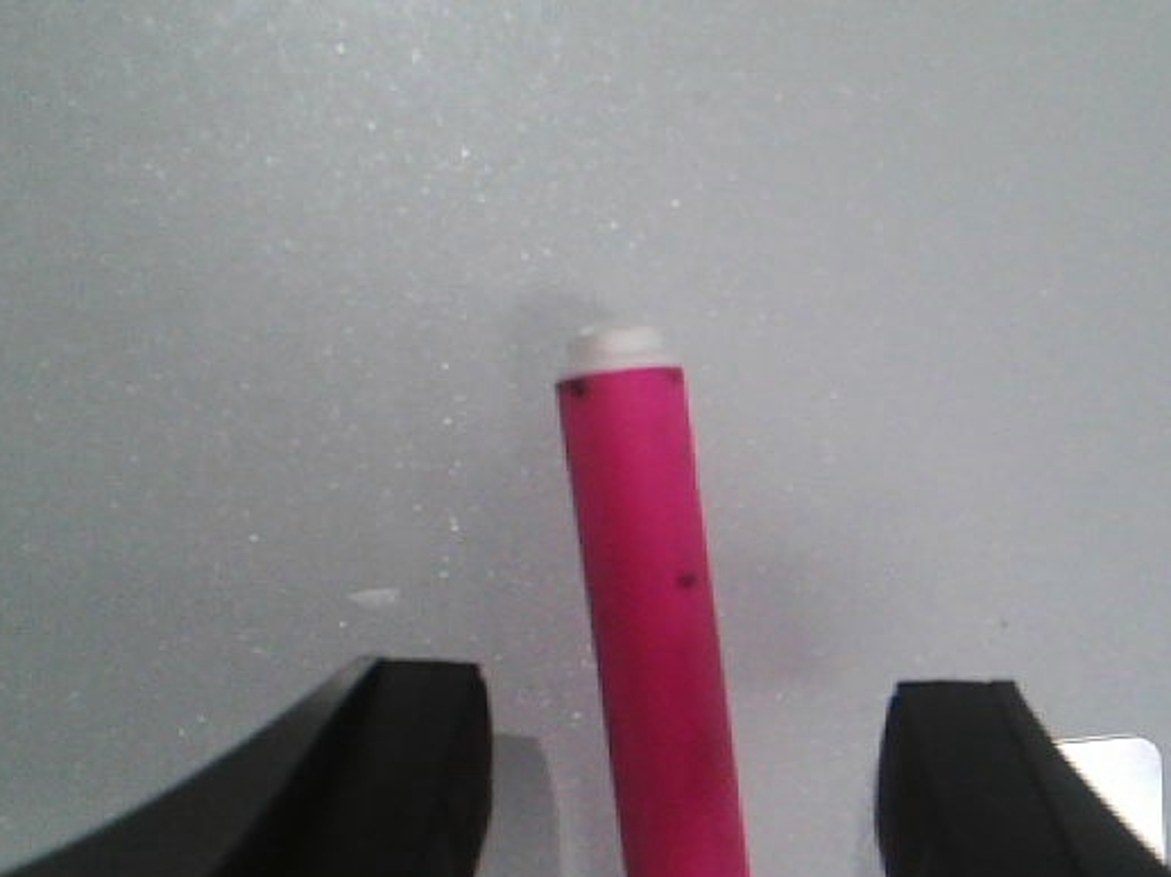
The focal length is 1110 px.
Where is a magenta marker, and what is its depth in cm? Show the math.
Position in the image: (624, 397)
Edge pixels: (607, 719), (726, 703)
Apparent size = √((726 - 607)² + (719 - 703)²) = 120 px
Actual size ≈ 1.5 cm
Depth = focal length · actual size / apparent size = 1110 · 1.5 / 120 = 13.9 cm
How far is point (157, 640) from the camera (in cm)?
14.0
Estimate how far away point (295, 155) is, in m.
0.14
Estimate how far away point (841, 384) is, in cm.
14.9
